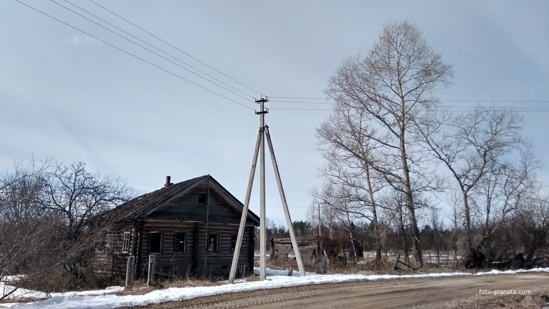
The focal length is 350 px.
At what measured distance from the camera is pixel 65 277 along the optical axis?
13000 mm

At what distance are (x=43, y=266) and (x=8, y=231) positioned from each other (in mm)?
1874

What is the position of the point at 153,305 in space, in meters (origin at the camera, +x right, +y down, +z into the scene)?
(-2.83, 3.53, 8.27)

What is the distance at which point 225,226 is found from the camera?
70.5 feet

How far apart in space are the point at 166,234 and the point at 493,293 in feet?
48.7

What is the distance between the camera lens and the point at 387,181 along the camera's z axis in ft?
73.7

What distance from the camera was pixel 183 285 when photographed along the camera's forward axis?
40.6 feet

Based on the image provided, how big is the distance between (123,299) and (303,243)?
2199 cm

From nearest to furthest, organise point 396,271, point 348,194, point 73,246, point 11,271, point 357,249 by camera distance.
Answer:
point 11,271
point 73,246
point 396,271
point 348,194
point 357,249

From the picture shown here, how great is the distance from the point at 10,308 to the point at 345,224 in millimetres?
23506

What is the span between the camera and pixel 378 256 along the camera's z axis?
79.8 feet

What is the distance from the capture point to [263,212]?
14.6 m

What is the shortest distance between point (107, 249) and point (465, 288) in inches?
611

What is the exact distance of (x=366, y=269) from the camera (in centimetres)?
2038

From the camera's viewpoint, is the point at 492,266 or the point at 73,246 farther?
the point at 492,266

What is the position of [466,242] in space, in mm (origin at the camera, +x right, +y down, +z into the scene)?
(13704, 6293, 25219)

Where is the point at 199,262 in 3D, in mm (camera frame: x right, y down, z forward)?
(-4188, 6061, 19766)

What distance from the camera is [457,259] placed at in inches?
977

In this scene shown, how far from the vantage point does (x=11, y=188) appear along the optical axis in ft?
29.1

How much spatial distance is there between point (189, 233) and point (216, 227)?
1791 mm

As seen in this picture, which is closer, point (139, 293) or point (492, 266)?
point (139, 293)

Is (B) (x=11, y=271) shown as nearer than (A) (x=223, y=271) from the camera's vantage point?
Yes

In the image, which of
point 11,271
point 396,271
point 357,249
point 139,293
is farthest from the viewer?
point 357,249
